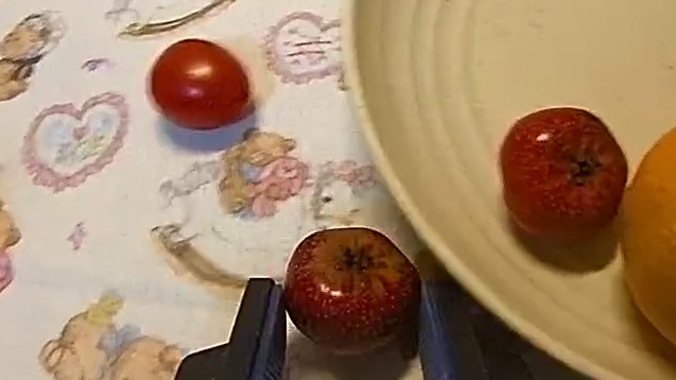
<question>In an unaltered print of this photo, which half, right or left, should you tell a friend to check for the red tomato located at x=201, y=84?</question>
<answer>left</answer>
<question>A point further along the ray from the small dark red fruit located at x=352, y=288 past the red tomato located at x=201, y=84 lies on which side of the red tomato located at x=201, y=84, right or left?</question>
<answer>left</answer>
